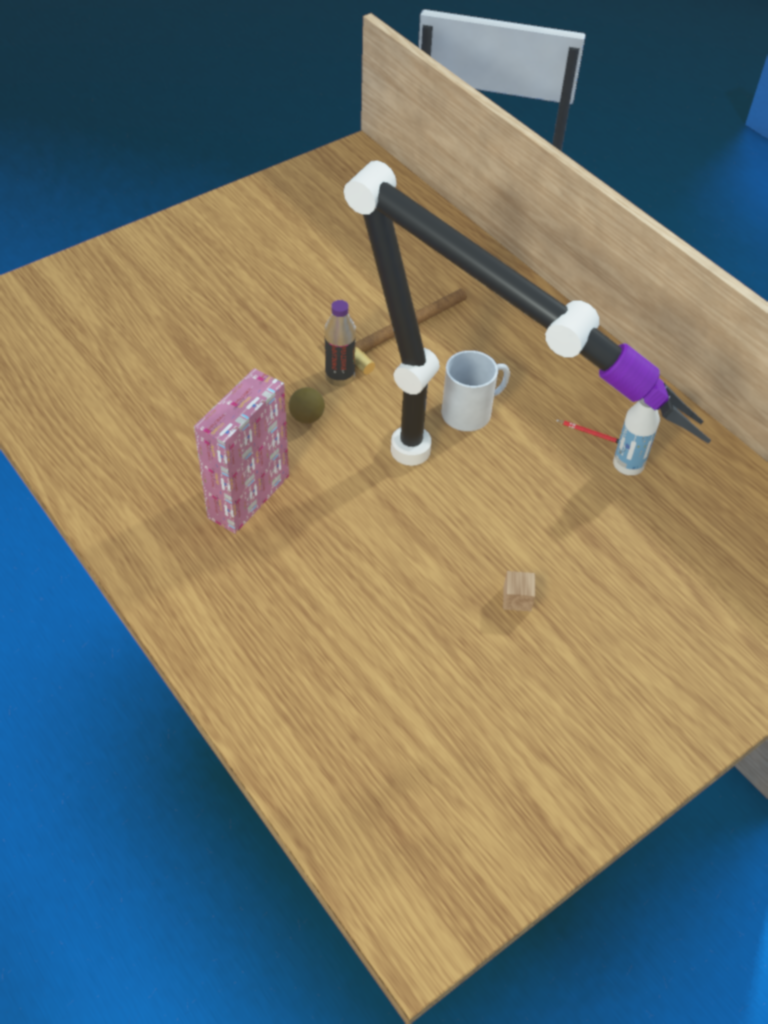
[INFO] depth at the mug at pixel (470, 400): 2.0 m
[INFO] the mug at pixel (470, 400)–the block at pixel (519, 591) distance: 0.4 m
[INFO] measured distance the pencil at pixel (589, 431) to the bottle at pixel (340, 345): 0.5 m
[INFO] the bottle at pixel (340, 345) z distance from camera: 2.0 m
[INFO] pixel (474, 382) vs pixel (518, 576) nearer: pixel (518, 576)
[INFO] deeper object, pixel (694, 827) vs the pencil at pixel (589, 431): pixel (694, 827)
[INFO] distance pixel (528, 332) to pixel (474, 382): 0.2 m
